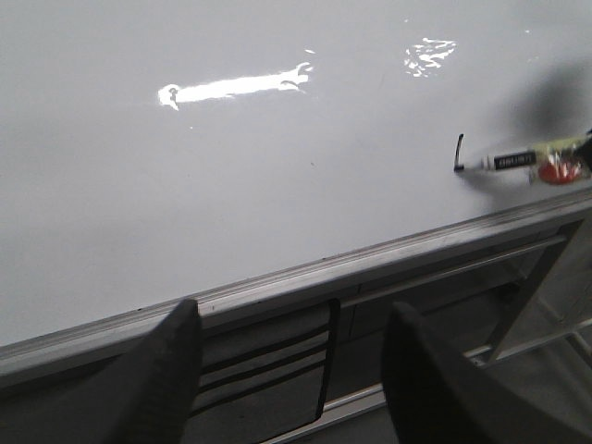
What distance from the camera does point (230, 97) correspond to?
30.3 centimetres

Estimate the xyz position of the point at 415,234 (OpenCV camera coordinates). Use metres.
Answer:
(0.097, 0.025, 0.372)

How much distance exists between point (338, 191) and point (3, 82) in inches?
8.73

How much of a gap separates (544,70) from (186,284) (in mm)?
328

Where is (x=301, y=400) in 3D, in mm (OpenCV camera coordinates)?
(6, 246, 573)

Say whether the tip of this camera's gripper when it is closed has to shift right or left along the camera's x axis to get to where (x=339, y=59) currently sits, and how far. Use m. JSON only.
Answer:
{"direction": "right", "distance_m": 0.030}

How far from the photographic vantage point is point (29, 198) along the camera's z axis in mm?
277

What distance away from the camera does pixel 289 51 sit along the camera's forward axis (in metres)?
0.310

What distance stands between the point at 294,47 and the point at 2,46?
0.173 metres

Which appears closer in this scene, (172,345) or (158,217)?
(172,345)

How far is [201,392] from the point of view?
1.504 ft

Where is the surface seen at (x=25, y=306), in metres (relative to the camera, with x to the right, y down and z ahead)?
(-0.170, 0.065, 0.288)

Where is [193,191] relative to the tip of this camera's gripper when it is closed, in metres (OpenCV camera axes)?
(-0.069, -0.041, 0.190)

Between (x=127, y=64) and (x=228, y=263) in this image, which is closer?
(x=127, y=64)

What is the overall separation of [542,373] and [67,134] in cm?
126.3

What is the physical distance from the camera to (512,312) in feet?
2.158

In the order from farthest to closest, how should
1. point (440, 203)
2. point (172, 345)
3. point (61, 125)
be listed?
1. point (440, 203)
2. point (61, 125)
3. point (172, 345)

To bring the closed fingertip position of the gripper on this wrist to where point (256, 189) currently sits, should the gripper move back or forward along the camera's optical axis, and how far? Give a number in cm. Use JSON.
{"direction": "forward", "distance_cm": 20.4}

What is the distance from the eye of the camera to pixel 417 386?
0.089m

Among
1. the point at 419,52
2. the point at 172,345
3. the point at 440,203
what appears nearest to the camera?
the point at 172,345

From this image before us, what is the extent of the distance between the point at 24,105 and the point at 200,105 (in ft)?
0.328

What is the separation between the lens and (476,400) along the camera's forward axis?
0.237 ft

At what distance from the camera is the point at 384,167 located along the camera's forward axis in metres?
0.350

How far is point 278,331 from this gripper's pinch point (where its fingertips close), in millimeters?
339

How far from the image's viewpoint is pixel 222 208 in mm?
315

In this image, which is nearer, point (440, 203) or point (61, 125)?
point (61, 125)

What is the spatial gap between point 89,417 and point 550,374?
135.1 cm
